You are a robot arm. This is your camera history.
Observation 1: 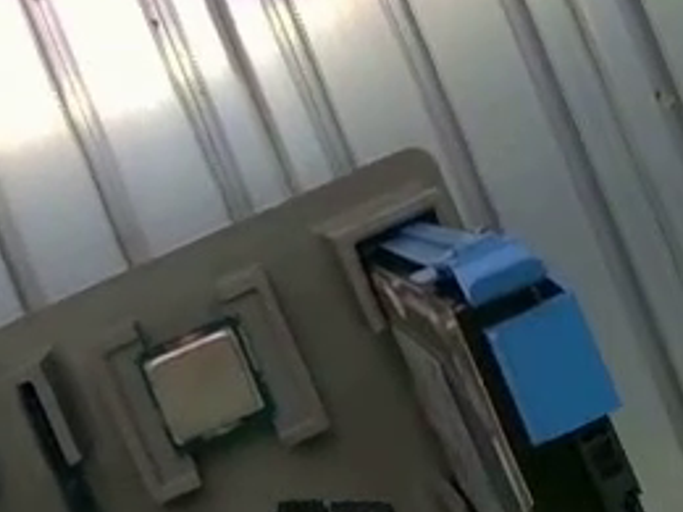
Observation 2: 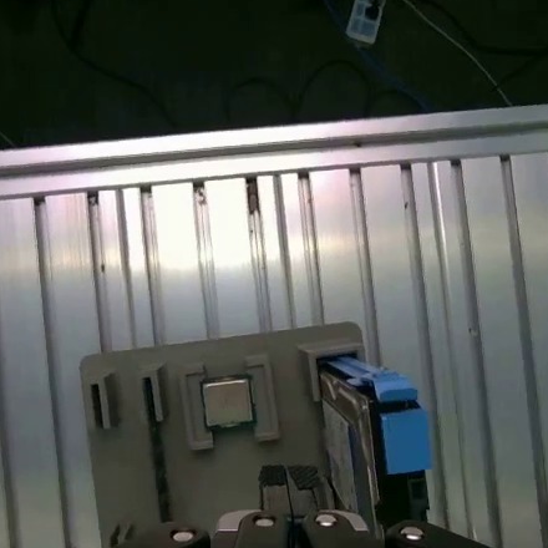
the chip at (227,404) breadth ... 3.2 cm.
